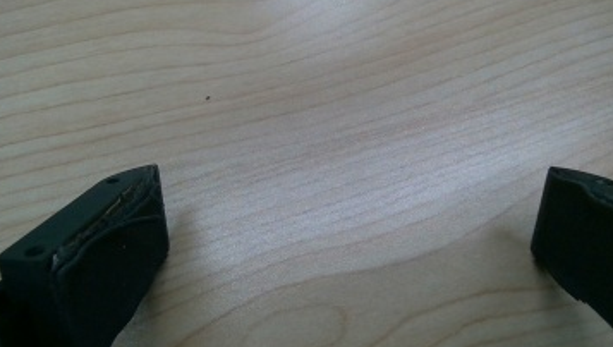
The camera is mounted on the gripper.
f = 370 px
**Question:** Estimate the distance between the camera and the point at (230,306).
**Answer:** 3.6 inches.

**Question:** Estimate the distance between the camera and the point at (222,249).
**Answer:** 3.8 inches.

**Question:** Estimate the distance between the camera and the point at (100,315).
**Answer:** 2.6 inches.

